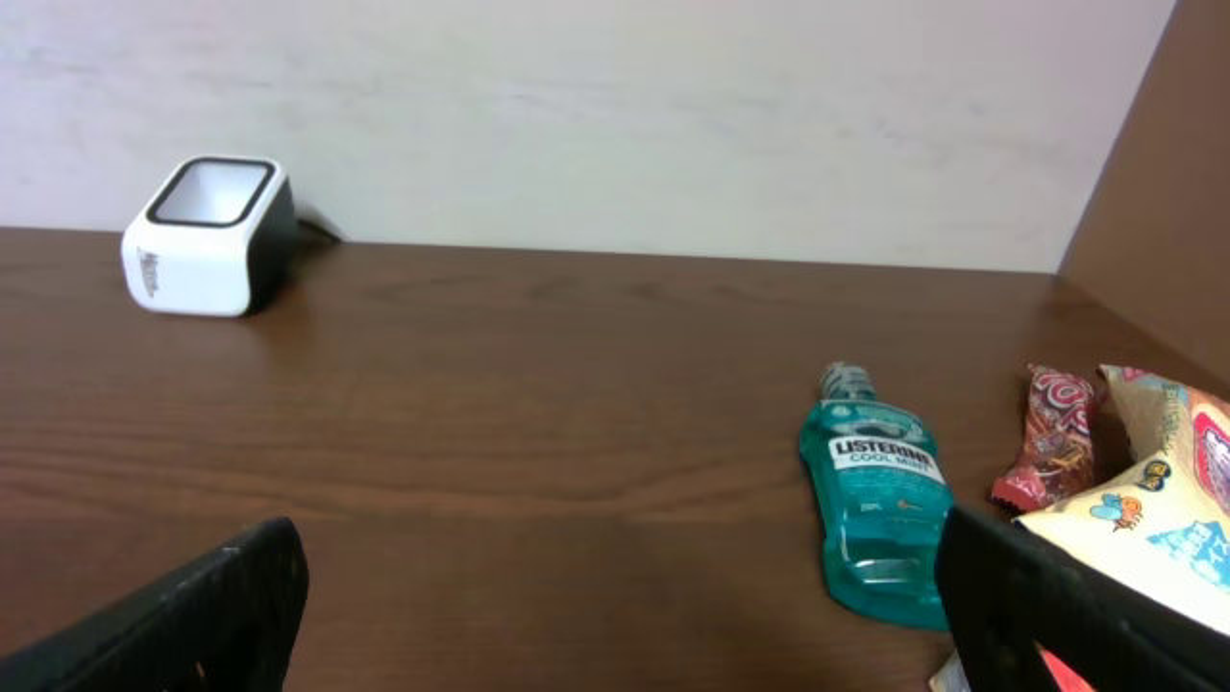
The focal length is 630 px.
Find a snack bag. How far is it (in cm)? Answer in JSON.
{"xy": [1142, 527], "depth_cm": 26.8}
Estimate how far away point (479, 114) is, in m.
0.553
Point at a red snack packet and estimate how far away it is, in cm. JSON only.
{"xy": [1048, 477], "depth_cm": 34.3}
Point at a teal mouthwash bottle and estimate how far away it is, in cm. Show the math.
Location: (865, 441)
Edges: (821, 509), (944, 484)
Size in pixels = sqrt((944 - 821)**2 + (509 - 484)**2) = 126 px
Actual size ~ 6.4 cm
Distance from the camera = focal length * actual size / size in pixels = 630 * 6.4 / 126 = 32.0 cm
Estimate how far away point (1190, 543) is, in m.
0.262
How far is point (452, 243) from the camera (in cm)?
61.2
